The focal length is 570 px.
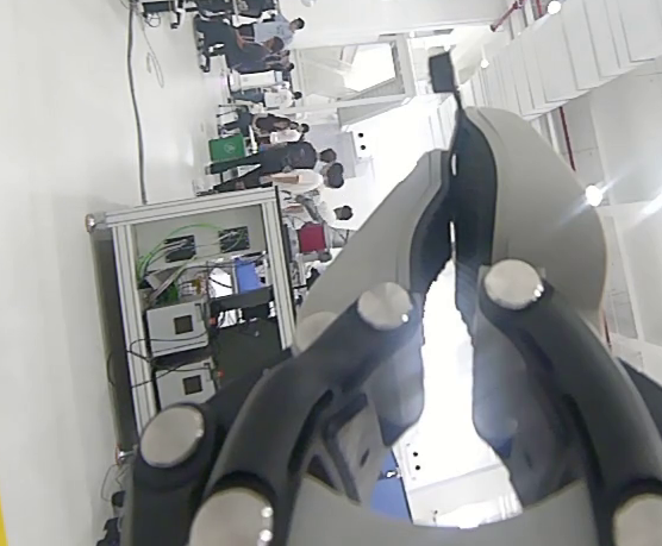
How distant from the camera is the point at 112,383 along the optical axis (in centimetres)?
317.0

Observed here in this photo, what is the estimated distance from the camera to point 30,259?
2.409m

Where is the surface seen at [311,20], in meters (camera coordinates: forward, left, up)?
(5.440, 0.175, 2.487)

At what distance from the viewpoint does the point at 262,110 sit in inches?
226.95

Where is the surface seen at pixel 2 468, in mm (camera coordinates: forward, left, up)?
(2061, 998, -592)

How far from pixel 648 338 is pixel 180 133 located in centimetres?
469.2

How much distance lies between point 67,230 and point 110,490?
1.193 metres

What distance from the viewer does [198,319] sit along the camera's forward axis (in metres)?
3.231

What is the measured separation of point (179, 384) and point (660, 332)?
13.083 feet

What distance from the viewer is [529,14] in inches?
208.26

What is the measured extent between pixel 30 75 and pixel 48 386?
1.288 m

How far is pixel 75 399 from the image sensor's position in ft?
8.863

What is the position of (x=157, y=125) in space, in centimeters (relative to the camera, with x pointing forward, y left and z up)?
(481.6, 138.4, 120.7)

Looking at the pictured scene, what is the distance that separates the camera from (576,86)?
4561mm

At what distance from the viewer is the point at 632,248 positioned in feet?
16.049

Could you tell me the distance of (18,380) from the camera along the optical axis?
223.1 centimetres
